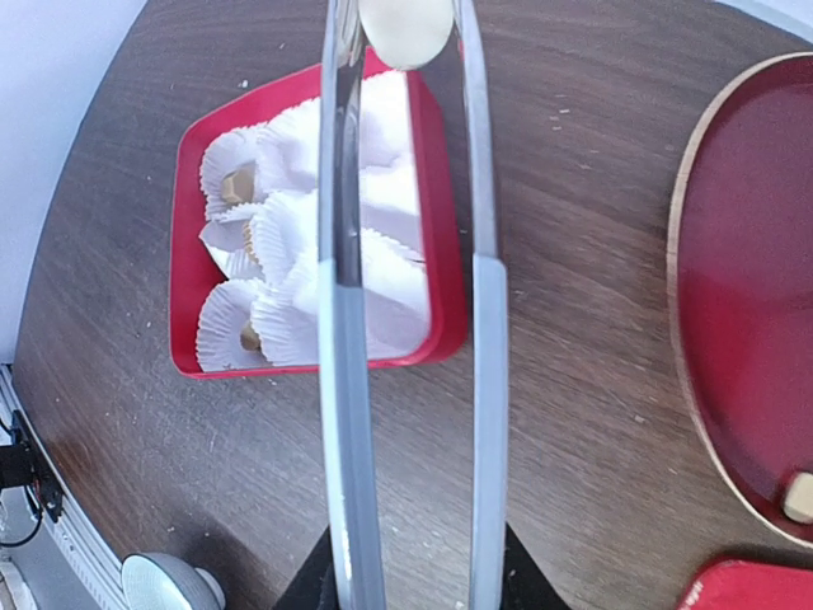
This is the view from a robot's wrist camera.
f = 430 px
* **the round dark-red plate seen at (741, 223) offset left or right of the fingertips:** right by 18.5 centimeters
* **end effector to the red box seen at (196, 273) axial:** 20.1 centimeters
* **the red box seen at (196, 273) lateral position vs fingertips:** left by 15.6 centimeters
* **the round dark-red plate seen at (741, 223) approach depth from fingertips:** 13.4 centimeters
